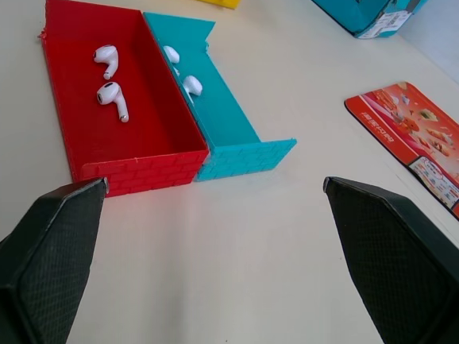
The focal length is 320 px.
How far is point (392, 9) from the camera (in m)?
0.510
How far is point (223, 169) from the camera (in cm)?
22.5
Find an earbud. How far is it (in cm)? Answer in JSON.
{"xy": [110, 92], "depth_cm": 22.8}
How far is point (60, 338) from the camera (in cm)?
6.6
